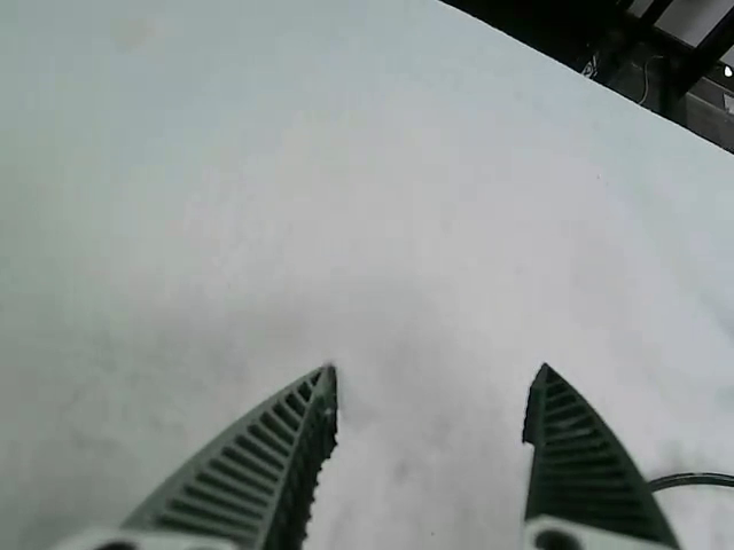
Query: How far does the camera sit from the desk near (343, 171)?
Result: It's roughly 0.231 m from the lens.
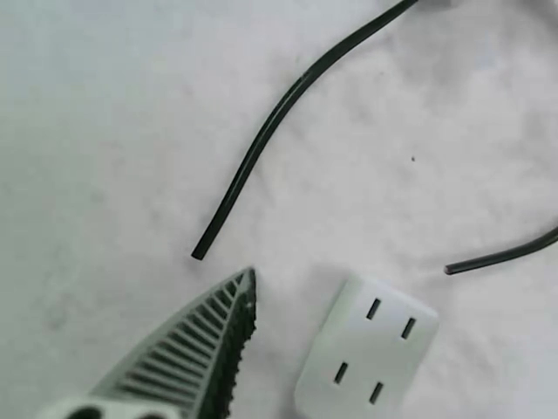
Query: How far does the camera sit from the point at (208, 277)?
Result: It's roughly 0.136 m from the lens.
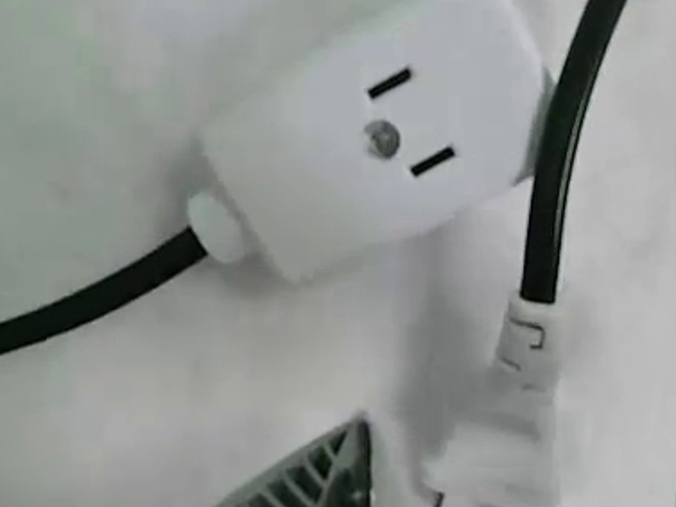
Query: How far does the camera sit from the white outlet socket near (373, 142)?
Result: It's roughly 0.108 m from the lens.
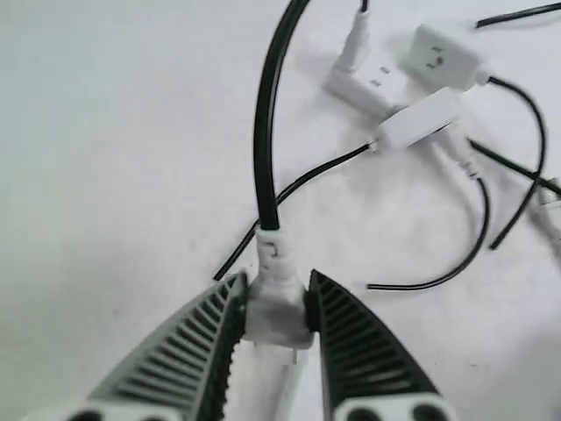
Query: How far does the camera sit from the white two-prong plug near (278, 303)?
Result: It's roughly 0.118 m from the lens.
